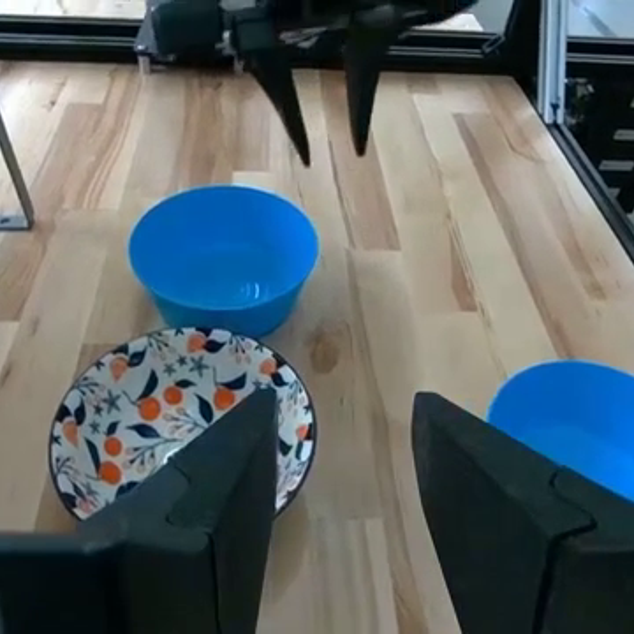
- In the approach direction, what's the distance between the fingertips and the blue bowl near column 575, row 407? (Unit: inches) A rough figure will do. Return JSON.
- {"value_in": 8}
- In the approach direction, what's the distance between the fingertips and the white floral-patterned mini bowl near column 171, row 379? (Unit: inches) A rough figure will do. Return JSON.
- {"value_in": 7}
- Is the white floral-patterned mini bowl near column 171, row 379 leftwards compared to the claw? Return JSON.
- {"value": true}
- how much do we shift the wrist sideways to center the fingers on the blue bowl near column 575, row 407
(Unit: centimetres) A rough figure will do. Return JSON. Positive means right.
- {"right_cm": 14}
